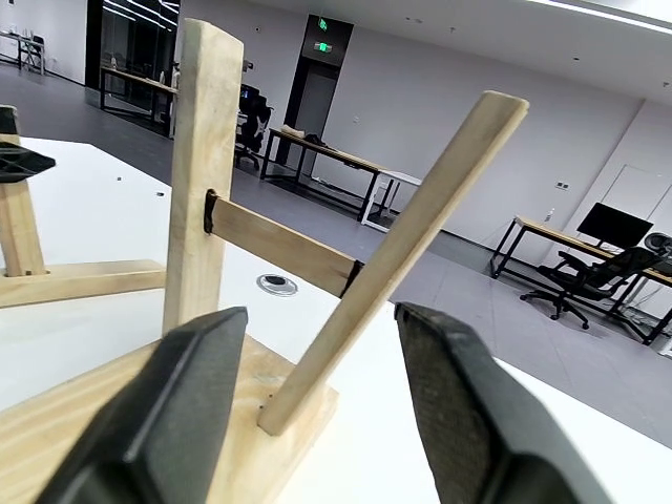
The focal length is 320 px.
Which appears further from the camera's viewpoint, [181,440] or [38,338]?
[38,338]

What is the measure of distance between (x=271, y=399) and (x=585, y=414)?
1.231ft

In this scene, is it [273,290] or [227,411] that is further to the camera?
[273,290]

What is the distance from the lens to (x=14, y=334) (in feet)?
0.78

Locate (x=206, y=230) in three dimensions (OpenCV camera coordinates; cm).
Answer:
(-8.0, -3.0, 20.3)

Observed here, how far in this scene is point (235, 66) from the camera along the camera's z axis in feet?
0.59

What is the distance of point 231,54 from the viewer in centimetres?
17.3

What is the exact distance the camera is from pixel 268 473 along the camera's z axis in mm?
183

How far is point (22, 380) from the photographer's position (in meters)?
0.20

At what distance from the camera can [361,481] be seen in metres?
0.21

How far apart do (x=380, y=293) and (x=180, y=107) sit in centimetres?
14.4

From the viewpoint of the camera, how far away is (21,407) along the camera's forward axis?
18.1 centimetres

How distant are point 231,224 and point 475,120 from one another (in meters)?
0.14

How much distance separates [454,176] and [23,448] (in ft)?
0.83

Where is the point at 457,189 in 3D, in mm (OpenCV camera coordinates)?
(54, -38, 137)

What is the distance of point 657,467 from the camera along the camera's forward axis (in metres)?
0.32

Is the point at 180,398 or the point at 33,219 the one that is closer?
the point at 180,398

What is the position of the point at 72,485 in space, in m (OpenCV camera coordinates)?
(-0.038, 0.031, 0.046)

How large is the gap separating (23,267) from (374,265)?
0.29 meters

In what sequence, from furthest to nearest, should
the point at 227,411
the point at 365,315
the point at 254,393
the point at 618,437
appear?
the point at 618,437 > the point at 254,393 > the point at 365,315 > the point at 227,411

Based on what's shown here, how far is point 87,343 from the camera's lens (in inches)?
9.75

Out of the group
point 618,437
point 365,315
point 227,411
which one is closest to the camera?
point 227,411

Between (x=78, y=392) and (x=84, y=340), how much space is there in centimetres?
6.2
